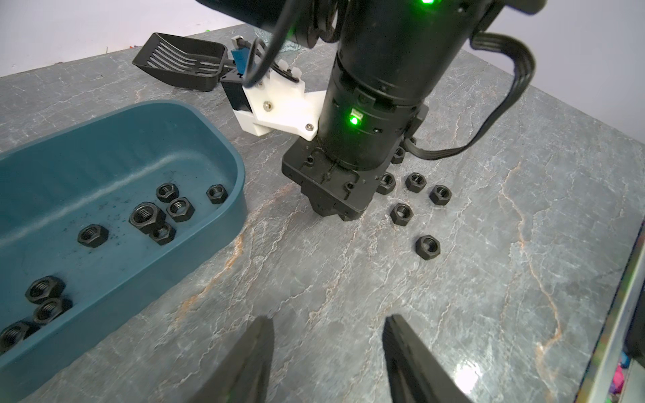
The left/right displacement of the teal storage box at (77,179) relative to the tool tip is 242 millimeters to the left.
Only counting the approach direction, the teal storage box at (77,179) is forward of the fingertip plane by 142 millimeters.
